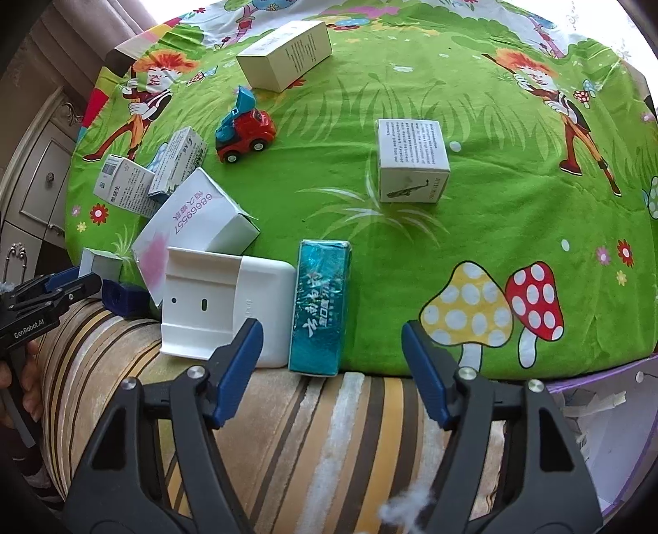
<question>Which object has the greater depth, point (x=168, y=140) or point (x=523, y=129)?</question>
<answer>Point (x=168, y=140).</answer>
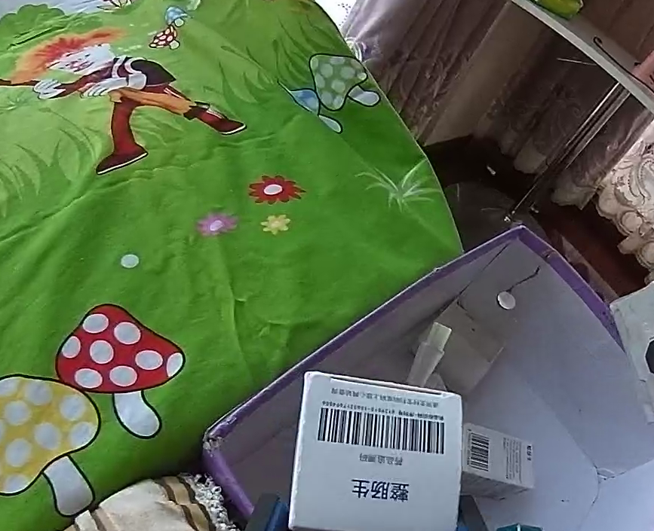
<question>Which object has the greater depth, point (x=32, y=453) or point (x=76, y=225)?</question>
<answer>Point (x=76, y=225).</answer>
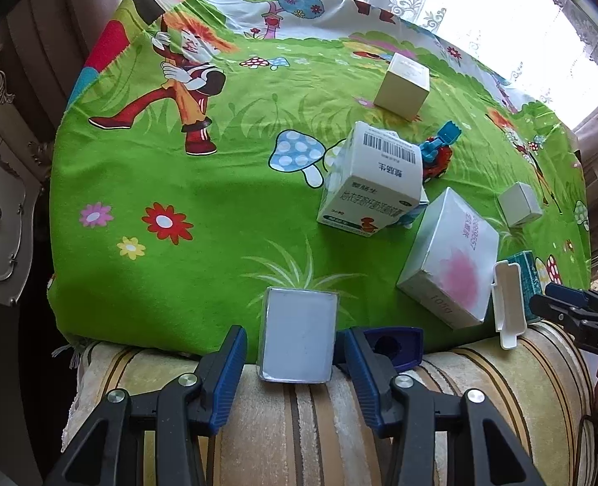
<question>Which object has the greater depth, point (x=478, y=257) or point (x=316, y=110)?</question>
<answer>Point (x=316, y=110).</answer>
